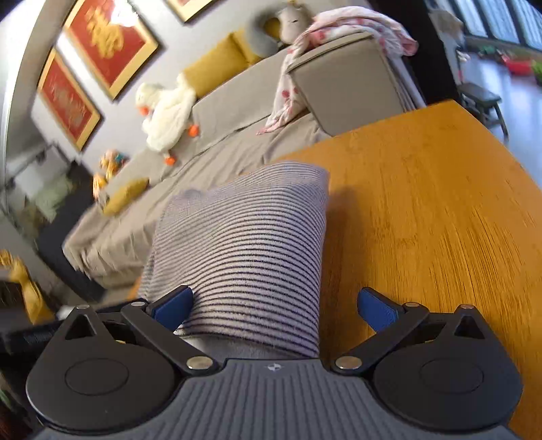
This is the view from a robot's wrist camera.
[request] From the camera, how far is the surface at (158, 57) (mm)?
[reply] 1294 millimetres
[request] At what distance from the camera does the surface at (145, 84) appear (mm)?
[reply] 1408 millimetres
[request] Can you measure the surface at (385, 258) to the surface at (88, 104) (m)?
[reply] 2.528 metres
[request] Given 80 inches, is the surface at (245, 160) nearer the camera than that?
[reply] Yes
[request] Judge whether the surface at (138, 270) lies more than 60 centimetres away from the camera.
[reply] Yes
